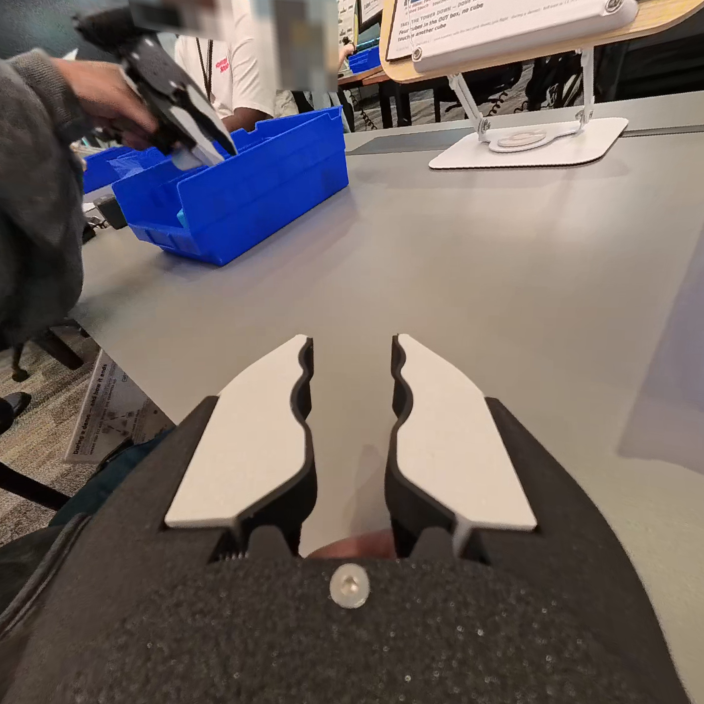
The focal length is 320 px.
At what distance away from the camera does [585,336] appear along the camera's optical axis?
0.20 metres

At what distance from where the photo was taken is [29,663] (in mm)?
43

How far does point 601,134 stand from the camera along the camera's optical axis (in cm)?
42.6

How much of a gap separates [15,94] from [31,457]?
1.59 meters

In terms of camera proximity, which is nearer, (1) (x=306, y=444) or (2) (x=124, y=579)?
(2) (x=124, y=579)

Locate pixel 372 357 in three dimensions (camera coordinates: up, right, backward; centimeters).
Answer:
(-0.5, 1.5, -23.3)

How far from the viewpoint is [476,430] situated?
0.08 m

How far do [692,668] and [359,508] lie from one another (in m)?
0.12

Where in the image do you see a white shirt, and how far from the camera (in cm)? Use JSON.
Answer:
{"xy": [235, 77], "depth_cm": 114.8}

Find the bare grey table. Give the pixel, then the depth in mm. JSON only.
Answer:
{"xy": [490, 269], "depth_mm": 276}

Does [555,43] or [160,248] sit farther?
[160,248]

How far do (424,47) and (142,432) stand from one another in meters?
0.81

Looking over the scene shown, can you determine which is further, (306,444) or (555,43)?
(555,43)

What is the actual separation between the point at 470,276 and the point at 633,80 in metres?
1.75

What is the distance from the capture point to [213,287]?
1.255 feet

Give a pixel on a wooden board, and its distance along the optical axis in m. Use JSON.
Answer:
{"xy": [522, 52], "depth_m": 0.344}

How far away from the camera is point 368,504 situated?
0.16 meters

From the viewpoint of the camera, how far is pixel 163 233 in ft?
1.39

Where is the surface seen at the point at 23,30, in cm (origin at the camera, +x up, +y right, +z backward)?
(249.3, -256.1, -262.6)

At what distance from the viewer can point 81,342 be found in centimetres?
201.3
